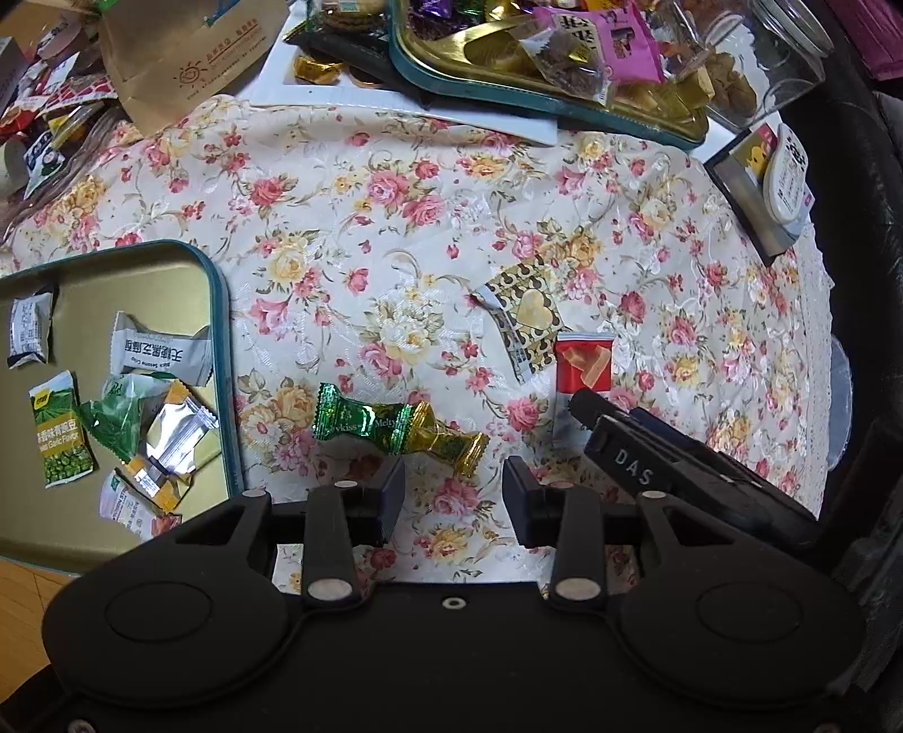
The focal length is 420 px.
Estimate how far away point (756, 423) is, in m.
0.33
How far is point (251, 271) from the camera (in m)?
0.24
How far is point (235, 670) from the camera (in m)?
0.04
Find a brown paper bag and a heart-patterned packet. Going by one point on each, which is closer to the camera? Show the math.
Brown paper bag: pixel (167, 62), depth ≈ 18.0 cm
Heart-patterned packet: pixel (518, 301), depth ≈ 25.8 cm
Comparison: 18.0 < 25.8
Closer to the camera: brown paper bag
